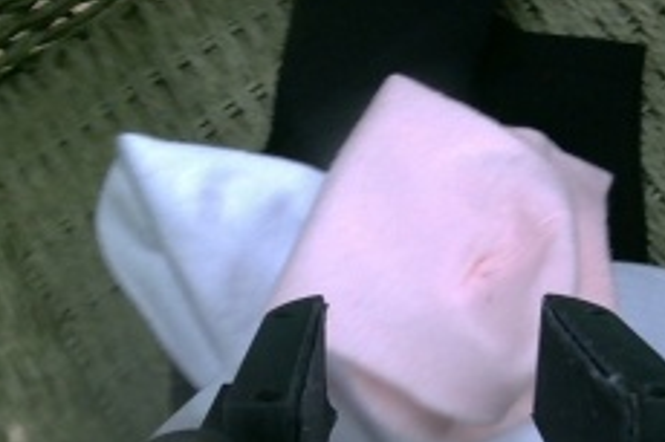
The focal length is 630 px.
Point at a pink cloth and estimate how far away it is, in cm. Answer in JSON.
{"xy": [458, 223], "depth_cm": 14.5}
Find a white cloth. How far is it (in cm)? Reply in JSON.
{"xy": [206, 206], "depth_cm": 17.8}
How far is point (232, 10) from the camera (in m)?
0.223
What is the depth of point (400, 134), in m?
0.154
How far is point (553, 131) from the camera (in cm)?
20.1
